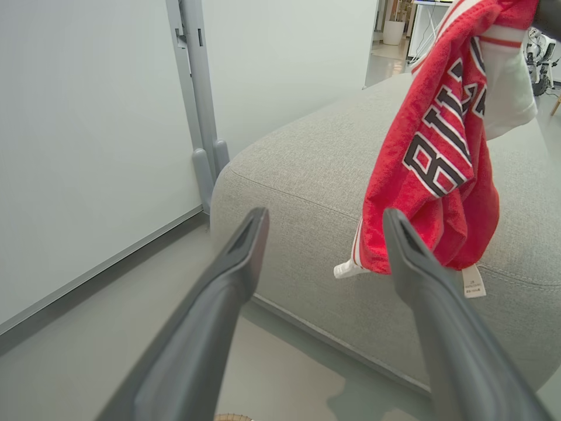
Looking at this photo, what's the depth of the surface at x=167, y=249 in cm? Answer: From the lens, the surface at x=167, y=249 is about 78.7 cm away.
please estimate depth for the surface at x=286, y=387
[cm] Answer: Seen from the camera, the surface at x=286, y=387 lies at a depth of 50.2 cm.
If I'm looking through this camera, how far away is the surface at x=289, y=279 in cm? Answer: Measured from the camera, the surface at x=289, y=279 is 43.9 cm away.
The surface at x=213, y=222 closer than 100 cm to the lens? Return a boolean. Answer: True
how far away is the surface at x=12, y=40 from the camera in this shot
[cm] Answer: Seen from the camera, the surface at x=12, y=40 lies at a depth of 41.1 cm.
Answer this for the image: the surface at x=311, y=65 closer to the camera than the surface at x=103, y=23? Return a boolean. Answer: False
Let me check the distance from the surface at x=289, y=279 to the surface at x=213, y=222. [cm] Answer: The actual distance between the surface at x=289, y=279 and the surface at x=213, y=222 is close to 17.4 cm.
